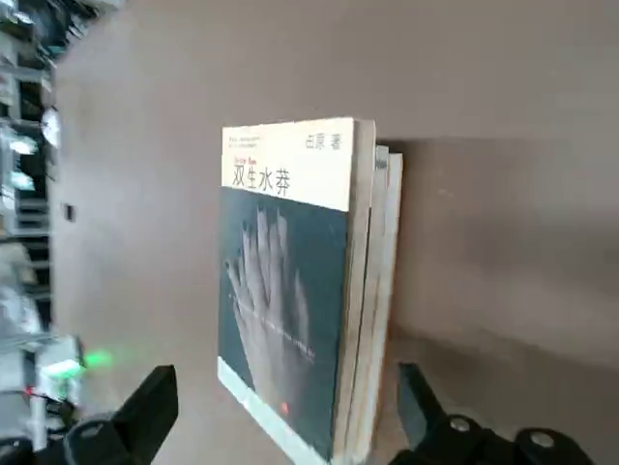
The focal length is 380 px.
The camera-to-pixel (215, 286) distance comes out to 47.2 cm.
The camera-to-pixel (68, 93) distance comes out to 126.0 cm.
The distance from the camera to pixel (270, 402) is 28.6 cm.
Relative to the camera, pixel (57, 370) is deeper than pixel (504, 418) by 95.9 cm.
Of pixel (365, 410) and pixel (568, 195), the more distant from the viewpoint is pixel (365, 410).
